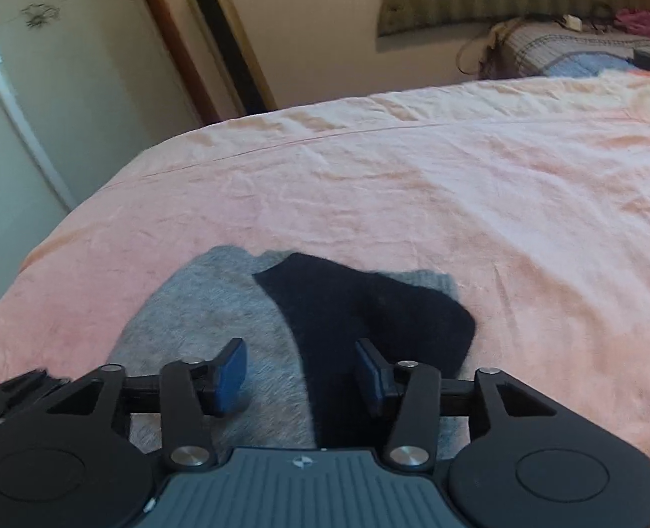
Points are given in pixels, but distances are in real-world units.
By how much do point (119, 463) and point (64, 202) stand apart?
0.992 meters

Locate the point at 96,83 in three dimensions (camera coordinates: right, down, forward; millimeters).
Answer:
(-704, -566, 905)

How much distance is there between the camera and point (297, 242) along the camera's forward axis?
0.297m

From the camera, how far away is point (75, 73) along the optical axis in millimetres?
819

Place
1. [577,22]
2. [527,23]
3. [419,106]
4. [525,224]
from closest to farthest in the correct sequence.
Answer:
[525,224] < [419,106] < [577,22] < [527,23]

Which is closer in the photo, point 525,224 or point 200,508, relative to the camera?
point 200,508

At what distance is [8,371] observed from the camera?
28.2cm

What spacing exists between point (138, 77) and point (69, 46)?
12.71 inches

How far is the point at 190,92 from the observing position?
1.326 m

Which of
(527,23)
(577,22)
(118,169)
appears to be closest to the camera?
(577,22)

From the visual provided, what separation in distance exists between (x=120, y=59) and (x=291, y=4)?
2.024 feet

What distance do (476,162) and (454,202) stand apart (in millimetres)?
63

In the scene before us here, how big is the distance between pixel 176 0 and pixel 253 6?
0.325 metres

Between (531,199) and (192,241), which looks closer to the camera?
(531,199)

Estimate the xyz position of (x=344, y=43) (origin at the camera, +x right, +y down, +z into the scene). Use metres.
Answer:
(0.077, -0.746, 1.110)

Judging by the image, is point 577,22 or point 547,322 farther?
point 577,22

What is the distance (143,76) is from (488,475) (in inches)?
56.71

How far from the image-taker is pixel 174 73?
125.9cm

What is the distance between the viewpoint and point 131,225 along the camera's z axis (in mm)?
425

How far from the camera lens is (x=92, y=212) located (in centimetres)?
51.9

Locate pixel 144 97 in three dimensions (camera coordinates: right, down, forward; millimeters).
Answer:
(-633, -596, 1121)

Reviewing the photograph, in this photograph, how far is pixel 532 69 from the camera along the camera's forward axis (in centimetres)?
64.0

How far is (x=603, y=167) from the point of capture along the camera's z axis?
24.6 centimetres
